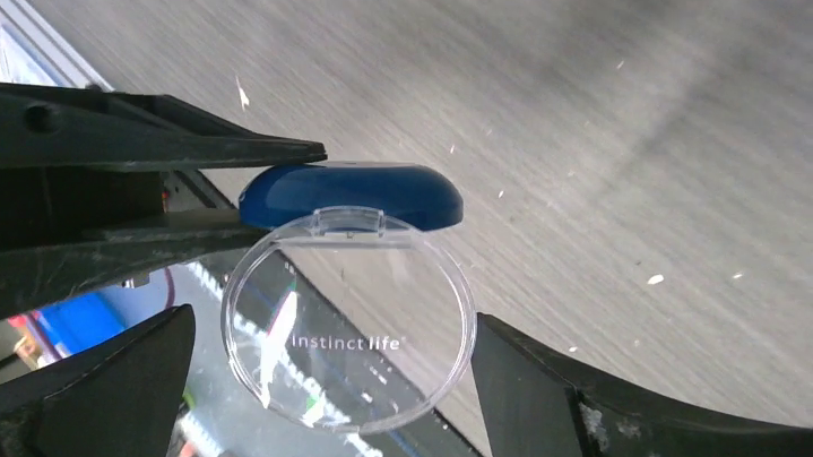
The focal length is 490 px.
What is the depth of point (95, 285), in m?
0.148
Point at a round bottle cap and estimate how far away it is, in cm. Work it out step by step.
Location: (348, 315)
Endpoints: (263, 238), (432, 407)
Size in pixels = sqrt((432 - 263)^2 + (407 - 238)^2) = 239 px
True size ≈ 6.6 cm
Distance from the camera = focal length * true size / size in pixels = 490 * 6.6 / 239 = 13.5 cm
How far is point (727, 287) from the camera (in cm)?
20.4
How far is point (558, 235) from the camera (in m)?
0.243
